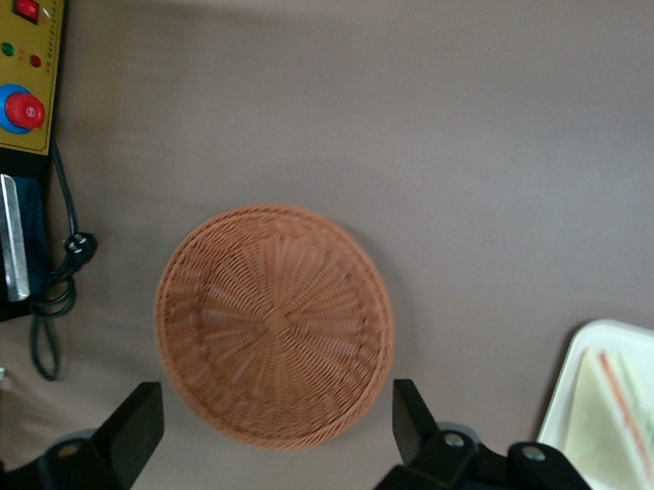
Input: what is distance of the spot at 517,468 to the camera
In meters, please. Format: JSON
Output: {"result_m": 0.094}
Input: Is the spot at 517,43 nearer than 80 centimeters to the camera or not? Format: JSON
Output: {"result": true}
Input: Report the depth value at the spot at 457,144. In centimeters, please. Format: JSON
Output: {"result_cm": 46.4}
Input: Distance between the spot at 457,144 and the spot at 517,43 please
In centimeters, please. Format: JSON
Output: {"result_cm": 12.8}
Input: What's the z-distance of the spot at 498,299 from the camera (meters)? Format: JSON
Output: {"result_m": 0.470}
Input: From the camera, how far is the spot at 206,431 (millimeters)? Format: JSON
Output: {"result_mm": 553}
